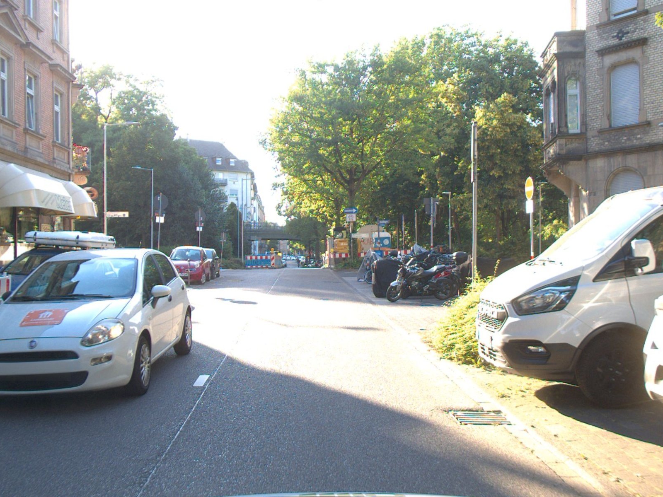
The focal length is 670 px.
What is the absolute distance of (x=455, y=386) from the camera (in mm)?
7472

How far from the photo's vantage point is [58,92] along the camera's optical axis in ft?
85.0

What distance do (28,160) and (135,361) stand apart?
18.3m

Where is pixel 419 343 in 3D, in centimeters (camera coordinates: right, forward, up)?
(141, 1070, -145)

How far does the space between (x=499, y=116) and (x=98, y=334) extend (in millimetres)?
39363

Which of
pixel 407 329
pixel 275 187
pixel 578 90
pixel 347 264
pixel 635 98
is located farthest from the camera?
pixel 275 187

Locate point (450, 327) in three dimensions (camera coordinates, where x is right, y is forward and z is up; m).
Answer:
(1.76, 9.92, -1.11)

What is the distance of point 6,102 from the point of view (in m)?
21.5

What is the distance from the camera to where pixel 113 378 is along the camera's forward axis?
21.7ft

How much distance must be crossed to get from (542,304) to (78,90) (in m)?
26.2

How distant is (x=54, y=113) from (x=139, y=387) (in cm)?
2108

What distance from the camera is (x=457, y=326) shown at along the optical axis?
32.2ft

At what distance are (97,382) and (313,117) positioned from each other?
32100 millimetres

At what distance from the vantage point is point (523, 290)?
671 centimetres

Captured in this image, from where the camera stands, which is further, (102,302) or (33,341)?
(102,302)

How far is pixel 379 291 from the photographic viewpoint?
2033 centimetres

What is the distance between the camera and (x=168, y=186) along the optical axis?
5628 cm

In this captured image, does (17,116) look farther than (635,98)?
No

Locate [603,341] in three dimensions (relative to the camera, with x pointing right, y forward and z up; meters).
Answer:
(2.54, 6.32, -0.83)

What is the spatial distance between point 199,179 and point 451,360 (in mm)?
54034

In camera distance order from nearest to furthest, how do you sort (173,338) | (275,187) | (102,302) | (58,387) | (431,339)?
(58,387)
(102,302)
(173,338)
(431,339)
(275,187)

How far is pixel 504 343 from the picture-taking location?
668cm
